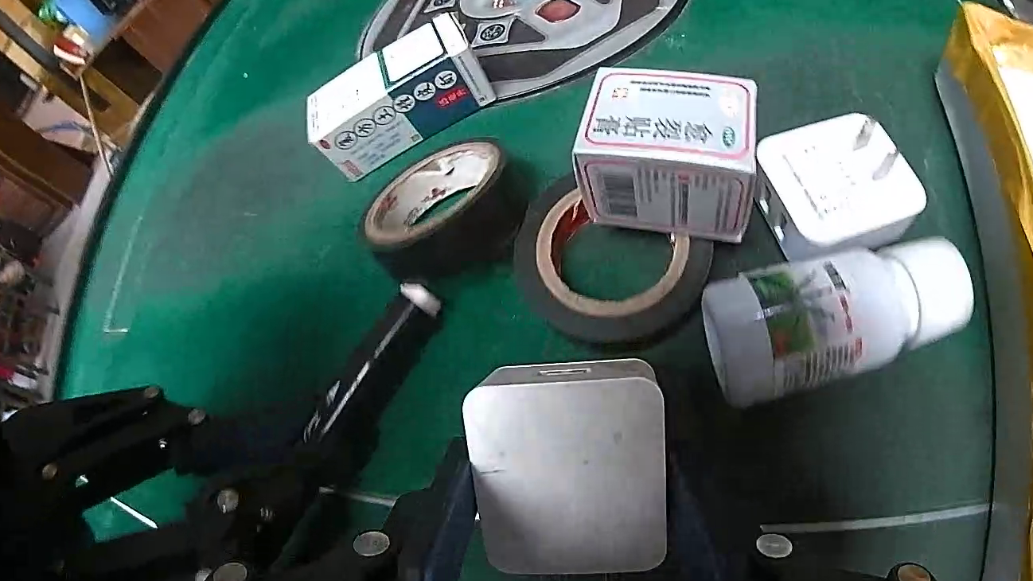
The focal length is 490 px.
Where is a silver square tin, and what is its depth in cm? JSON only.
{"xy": [568, 453], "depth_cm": 10.3}
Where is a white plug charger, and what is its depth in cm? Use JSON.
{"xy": [839, 198], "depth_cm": 12.2}
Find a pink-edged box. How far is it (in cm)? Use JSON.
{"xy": [668, 158], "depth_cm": 10.9}
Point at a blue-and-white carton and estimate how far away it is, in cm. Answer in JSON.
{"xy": [397, 111], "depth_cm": 17.5}
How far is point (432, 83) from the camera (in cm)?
17.0
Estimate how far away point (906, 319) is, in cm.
10.5
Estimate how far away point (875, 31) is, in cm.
16.6
